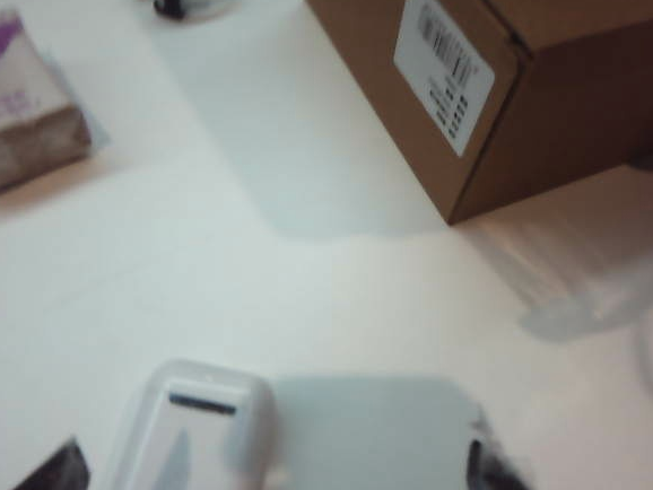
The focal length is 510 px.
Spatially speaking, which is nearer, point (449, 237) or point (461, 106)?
point (461, 106)

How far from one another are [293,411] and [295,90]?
0.163 m

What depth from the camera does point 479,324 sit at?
20.5 centimetres

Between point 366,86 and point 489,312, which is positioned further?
point 366,86

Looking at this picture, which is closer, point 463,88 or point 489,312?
point 463,88

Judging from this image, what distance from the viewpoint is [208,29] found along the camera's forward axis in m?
0.288

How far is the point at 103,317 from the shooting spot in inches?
7.74

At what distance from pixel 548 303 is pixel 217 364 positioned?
0.443ft

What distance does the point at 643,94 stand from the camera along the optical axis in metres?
0.204

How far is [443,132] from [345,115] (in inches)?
2.73

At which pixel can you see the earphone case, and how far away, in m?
[190,447], 0.156 m

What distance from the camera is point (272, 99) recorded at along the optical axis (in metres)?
0.263

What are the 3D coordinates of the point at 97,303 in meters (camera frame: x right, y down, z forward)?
(-0.089, 0.023, 0.200)

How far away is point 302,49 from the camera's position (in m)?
0.284

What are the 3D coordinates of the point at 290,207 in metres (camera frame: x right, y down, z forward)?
(-0.016, -0.017, 0.229)

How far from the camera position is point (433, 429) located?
0.182 metres

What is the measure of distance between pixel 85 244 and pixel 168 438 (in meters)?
0.097

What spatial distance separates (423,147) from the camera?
224mm
